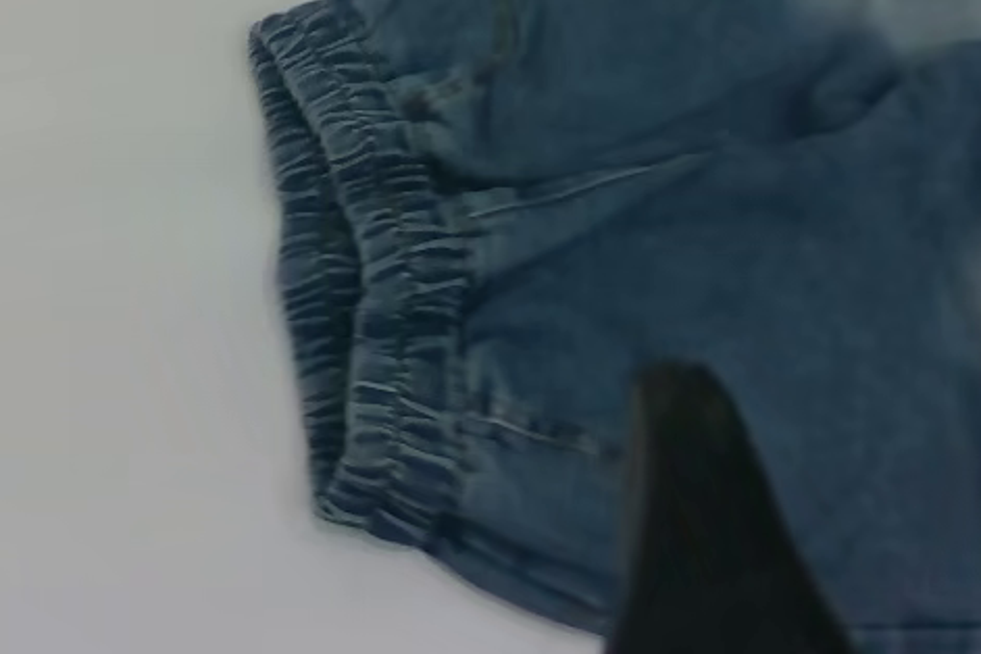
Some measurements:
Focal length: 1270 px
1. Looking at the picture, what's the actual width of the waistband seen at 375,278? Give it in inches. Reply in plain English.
The real width of the waistband seen at 375,278 is roughly 2.9 inches.
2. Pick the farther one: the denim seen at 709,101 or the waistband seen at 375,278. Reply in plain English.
Of the two, the denim seen at 709,101 and the waistband seen at 375,278, the farther is the denim.
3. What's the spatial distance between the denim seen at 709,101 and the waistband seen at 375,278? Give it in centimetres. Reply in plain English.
Taking depth into account, the denim seen at 709,101 and the waistband seen at 375,278 are 17.6 centimetres apart.
